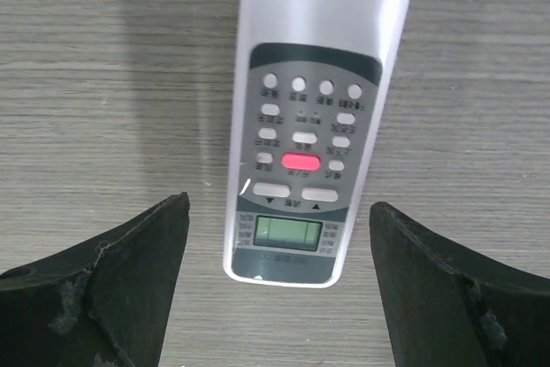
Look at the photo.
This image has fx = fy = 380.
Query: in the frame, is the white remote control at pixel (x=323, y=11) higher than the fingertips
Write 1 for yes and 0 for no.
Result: 1
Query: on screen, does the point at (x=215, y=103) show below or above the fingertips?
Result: above
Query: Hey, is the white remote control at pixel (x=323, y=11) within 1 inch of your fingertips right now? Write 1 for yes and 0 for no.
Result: 0
